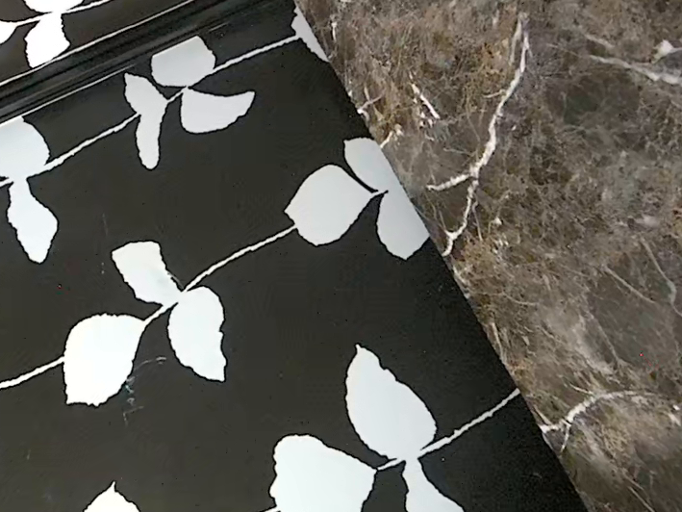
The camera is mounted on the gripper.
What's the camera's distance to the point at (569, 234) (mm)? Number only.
483
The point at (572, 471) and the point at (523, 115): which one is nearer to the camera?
point at (523, 115)
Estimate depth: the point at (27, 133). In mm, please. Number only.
687
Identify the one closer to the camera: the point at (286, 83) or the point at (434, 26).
point at (434, 26)
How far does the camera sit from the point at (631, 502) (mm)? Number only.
569
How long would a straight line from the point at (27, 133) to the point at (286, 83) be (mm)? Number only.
309
